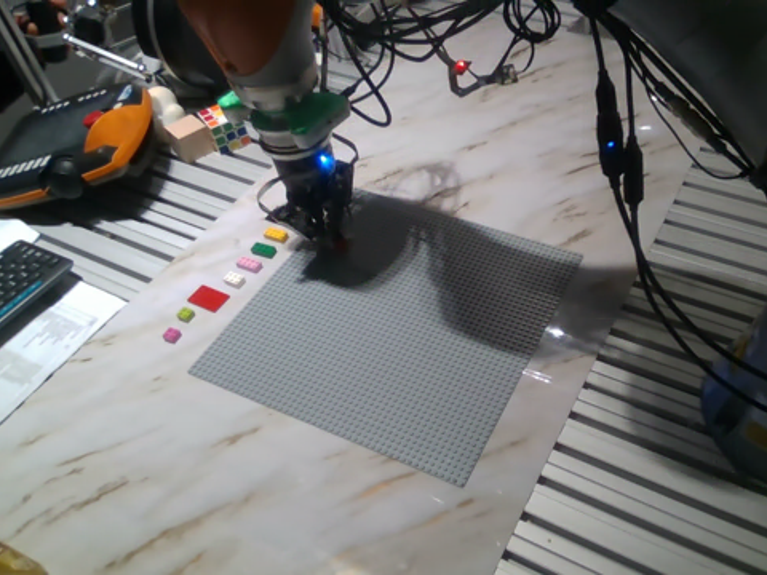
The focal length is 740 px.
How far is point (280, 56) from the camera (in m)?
0.77
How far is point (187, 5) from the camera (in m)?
0.73
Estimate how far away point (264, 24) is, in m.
0.74
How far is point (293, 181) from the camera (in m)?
0.91
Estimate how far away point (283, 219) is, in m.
0.93
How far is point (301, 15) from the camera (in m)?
0.76
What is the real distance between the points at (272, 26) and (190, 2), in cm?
7.8
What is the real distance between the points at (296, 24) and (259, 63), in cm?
5.6
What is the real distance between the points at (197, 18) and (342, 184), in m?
0.31
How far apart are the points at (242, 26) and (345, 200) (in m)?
0.32
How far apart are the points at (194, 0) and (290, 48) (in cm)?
10.2
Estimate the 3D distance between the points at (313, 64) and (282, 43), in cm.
6.3
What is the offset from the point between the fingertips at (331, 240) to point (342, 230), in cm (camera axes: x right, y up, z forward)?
1.7, 1.3, -0.6
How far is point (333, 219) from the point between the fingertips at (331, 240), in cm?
3.3
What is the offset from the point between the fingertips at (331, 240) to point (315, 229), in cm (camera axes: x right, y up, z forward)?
-1.1, 1.2, -5.2
